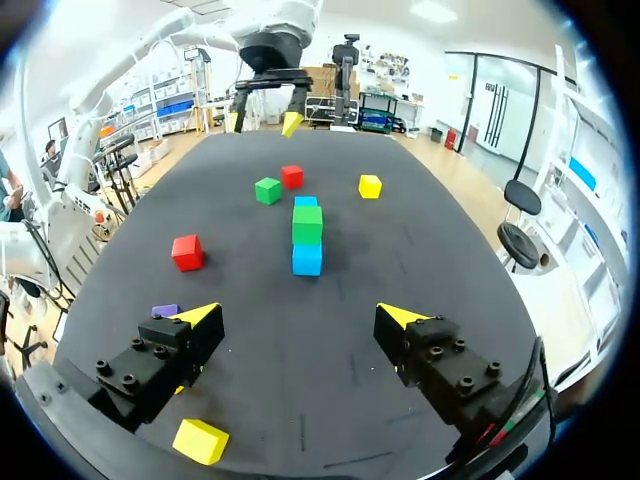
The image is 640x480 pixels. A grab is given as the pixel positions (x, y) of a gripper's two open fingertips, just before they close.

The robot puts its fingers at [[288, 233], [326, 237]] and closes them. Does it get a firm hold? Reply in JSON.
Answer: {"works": true}

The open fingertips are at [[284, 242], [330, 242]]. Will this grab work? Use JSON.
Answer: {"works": true}

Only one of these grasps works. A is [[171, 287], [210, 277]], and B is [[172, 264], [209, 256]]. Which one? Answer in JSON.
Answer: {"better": "B", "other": "misses"}

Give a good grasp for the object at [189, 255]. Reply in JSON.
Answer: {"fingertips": [[172, 261], [210, 255]]}

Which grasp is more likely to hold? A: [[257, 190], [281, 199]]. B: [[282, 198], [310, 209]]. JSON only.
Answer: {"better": "A", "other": "misses"}

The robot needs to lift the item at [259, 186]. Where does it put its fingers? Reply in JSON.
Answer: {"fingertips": [[250, 200], [285, 189]]}

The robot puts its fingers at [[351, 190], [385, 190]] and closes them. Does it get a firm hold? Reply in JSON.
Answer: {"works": true}

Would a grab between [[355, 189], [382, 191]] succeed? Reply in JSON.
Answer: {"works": true}

